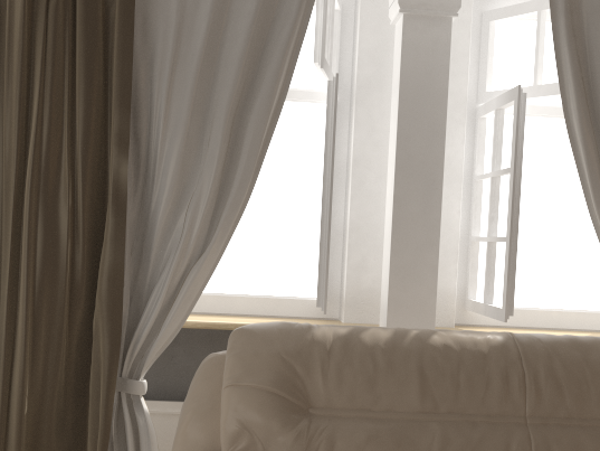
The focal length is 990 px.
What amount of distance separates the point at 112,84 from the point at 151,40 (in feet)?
0.70

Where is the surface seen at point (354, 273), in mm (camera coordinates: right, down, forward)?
(242, 213, 4363)

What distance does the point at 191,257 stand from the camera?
11.9ft

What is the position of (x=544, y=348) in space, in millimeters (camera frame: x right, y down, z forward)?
(754, 378, 3017)

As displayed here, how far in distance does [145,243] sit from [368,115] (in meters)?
1.26

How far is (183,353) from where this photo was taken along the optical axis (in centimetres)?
432

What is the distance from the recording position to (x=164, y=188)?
3.60 metres

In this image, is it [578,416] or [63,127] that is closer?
[578,416]

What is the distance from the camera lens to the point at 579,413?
289 centimetres

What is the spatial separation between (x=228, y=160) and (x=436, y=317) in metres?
1.30

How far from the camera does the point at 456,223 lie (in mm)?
4390

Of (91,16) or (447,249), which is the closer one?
(91,16)

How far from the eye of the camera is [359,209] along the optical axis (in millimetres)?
4367

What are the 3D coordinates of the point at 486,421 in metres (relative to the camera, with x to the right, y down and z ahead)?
(0.55, 0.57, 2.86)

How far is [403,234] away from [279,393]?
4.44 ft

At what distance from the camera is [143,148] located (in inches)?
143

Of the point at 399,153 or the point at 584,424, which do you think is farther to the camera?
the point at 399,153

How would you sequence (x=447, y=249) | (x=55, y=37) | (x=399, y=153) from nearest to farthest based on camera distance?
1. (x=55, y=37)
2. (x=399, y=153)
3. (x=447, y=249)

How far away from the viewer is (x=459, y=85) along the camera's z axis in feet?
14.4

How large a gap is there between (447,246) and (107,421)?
5.63 ft

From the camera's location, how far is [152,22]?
361 centimetres

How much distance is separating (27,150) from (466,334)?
65.4 inches

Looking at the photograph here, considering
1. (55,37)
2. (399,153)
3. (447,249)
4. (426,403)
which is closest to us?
(426,403)
